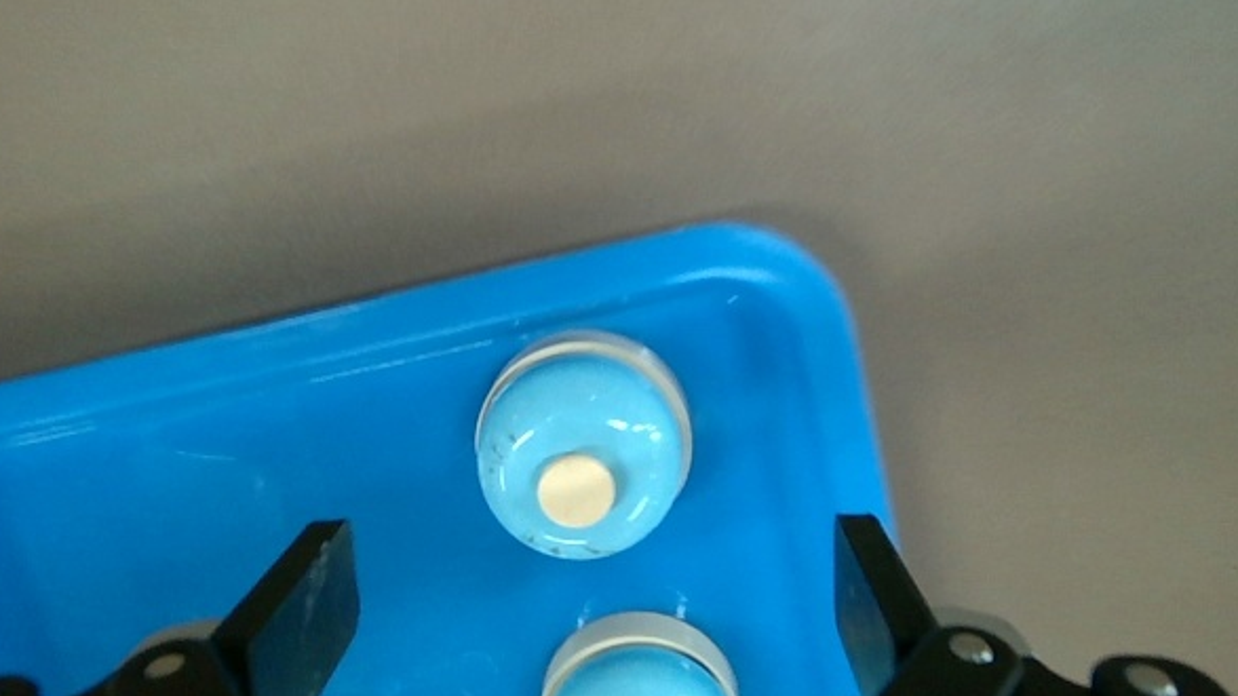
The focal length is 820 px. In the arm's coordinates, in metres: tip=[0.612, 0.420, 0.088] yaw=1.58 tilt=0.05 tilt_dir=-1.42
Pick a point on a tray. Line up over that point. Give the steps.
Tray: at (220, 443)
Spot straight below the gripper: (615, 434)
Offset right in the picture ≈ -0.127 m
Offset up in the picture ≈ -0.015 m
Picture right, in the arm's axes = (cos(yaw), sin(yaw)) = (cos(1.58), sin(1.58)) = (-0.009, 1.000)
Picture up, in the arm's axes = (-sin(yaw), cos(yaw)) = (-1.000, -0.009)
Move = offset right × picture right + offset up × picture up = -0.127 × (-0.009, 1.000) + (-0.015) × (-1.000, -0.009) = (0.016, -0.127) m
New position = tip + move = (0.612, 0.420) + (0.016, -0.127) = (0.628, 0.293) m
Length of the move = √(0.016² + (-0.127)²) = 0.128 m
Lined up before the move (within 0.02 m)? 0.128 ≥ 0.02, so no
